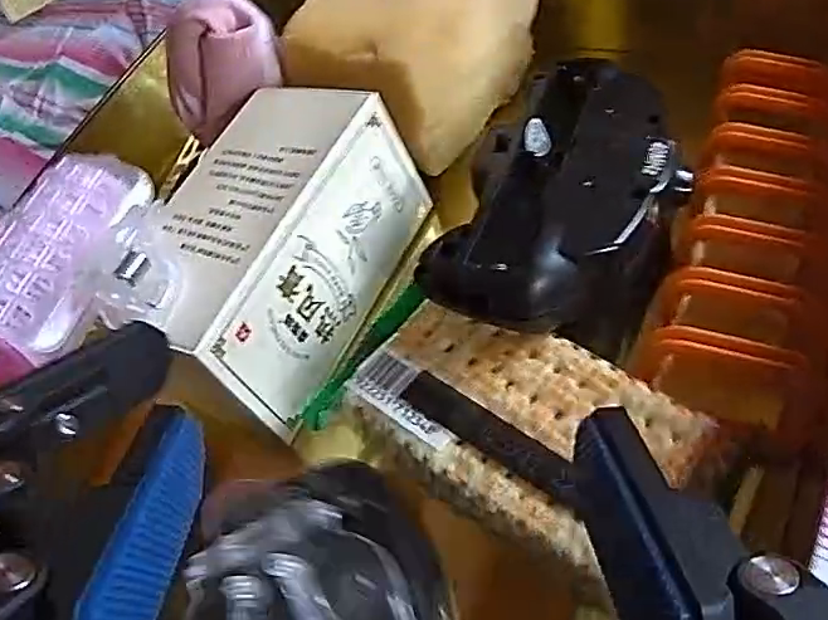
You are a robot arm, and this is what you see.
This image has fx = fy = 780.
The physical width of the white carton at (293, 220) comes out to 6.6 cm.
